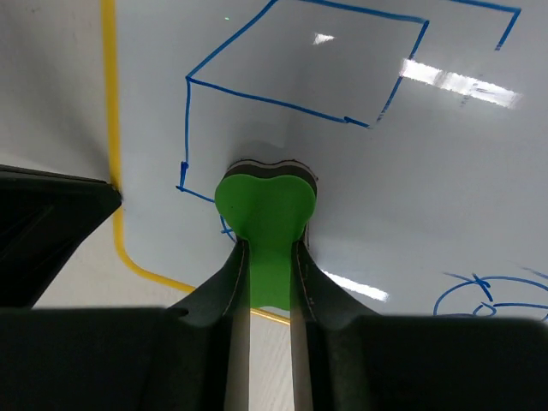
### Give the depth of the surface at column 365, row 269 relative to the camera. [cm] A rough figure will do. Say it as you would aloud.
Sixteen centimetres.

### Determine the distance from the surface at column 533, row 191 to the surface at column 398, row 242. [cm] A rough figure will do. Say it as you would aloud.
Five centimetres.

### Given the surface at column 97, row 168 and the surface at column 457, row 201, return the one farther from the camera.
The surface at column 97, row 168.

